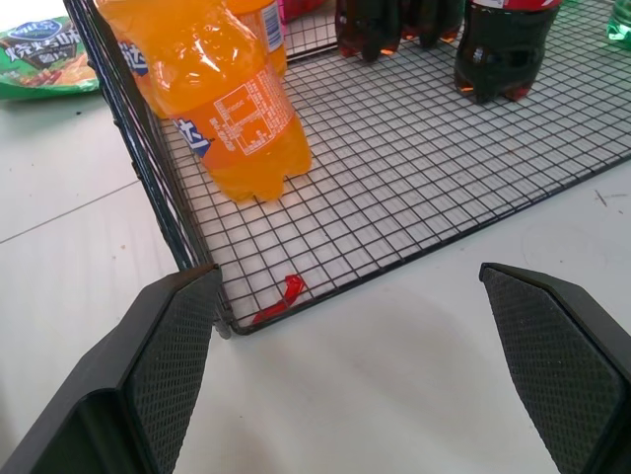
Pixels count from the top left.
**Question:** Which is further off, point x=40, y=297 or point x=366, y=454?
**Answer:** Point x=40, y=297.

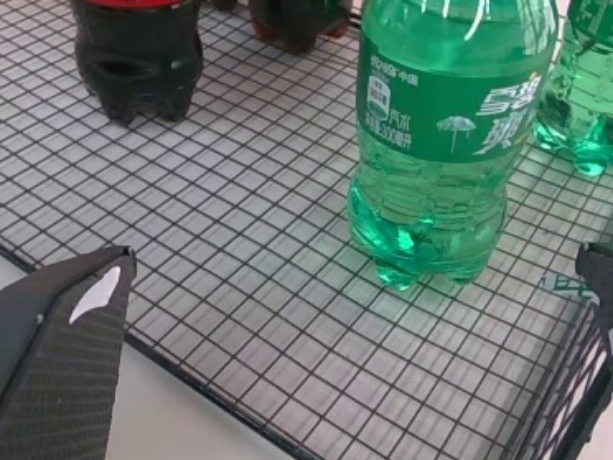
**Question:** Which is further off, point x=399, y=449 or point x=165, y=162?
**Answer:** Point x=165, y=162.

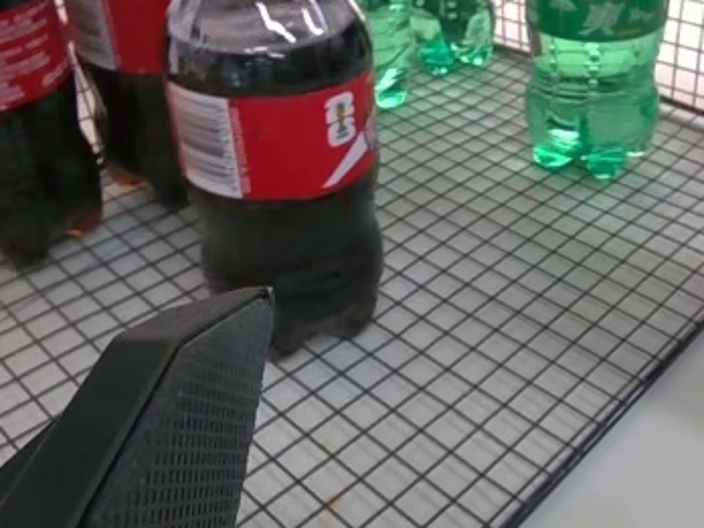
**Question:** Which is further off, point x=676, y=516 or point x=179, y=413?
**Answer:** Point x=676, y=516.

